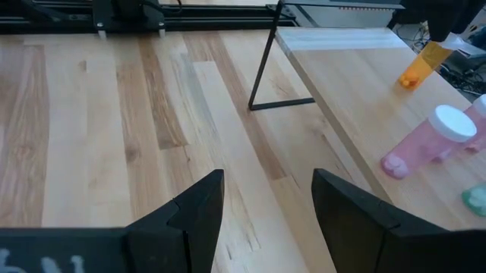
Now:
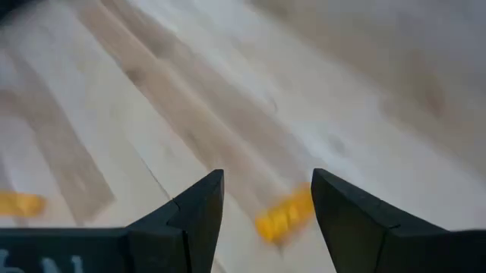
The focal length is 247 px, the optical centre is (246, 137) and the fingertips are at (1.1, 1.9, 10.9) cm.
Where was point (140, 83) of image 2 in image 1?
[131, 160]
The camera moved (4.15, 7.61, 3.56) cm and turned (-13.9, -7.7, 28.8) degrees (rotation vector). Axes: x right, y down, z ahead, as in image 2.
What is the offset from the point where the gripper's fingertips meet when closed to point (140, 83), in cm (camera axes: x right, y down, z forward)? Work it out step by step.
In image 1: (131, 160)
Lens distortion: small
Without the rotation = (131, 160) rotated by (13.9, 7.7, -28.8) degrees = (179, 144)
Disparity in y = 144 − 83 = 61 px
Pixels from centre = 144 − 137 = 7 px
Depth = (focal length × move down − pixels from centre × move ahead) ÷ disparity = (247 × 7.61 − 7 × 3.56) ÷ 61 = (1879.67 − 24.92) ÷ 61 = 1854.75 ÷ 61 = 30.4 cm
Right of the camera = (x − centre x) × depth ÷ focal length = (140 − 246) × 30.4 ÷ 247 = -13.0 cm
Down from the camera = (y − centre y) × depth ÷ focal length = (83 − 137) × 30.4 ÷ 247 = -6.6 cm
From the fingertips = (right, down, depth) − fingertips = (-13.0, -6.6, 30.4) − (1.1, 1.9, 10.9) = (-14.1, -8.5, 19.5) cm
If I closed now, would that point be between the fingertips? no
